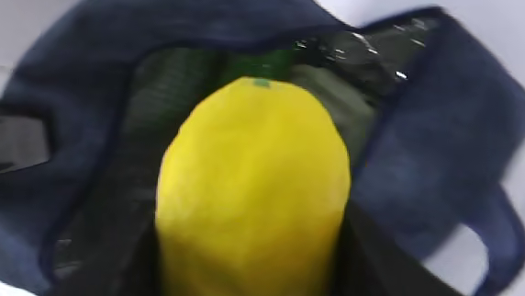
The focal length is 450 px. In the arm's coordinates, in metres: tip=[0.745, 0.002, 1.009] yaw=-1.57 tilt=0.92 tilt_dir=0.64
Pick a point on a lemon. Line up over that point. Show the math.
Lemon: pixel (253, 209)
Spot straight below the gripper: (453, 244)
Offset right in the image ≈ 0.020 m (as if seen from straight overhead; perspective puts the point's pixel left of the landing spot)
Offset up in the image ≈ 0.003 m
Image right, in the arm's axes = (cos(yaw), sin(yaw)) = (cos(-1.57), sin(-1.57)) = (0.001, -1.000)
Image up, in the arm's axes = (-sin(yaw), cos(yaw)) = (1.000, 0.001)
Move = offset right × image right + offset up × image up = 0.020 × (0.001, -1.000) + 0.003 × (1.000, 0.001) = (0.003, -0.020) m
Goal = tip + move = (0.745, 0.002) + (0.003, -0.020) = (0.748, -0.018) m
Length of the move = √(0.003² + (-0.020)²) = 0.02022 m
Lined up before the move (within 0.02 m)? 0.02022 ≥ 0.02, so no
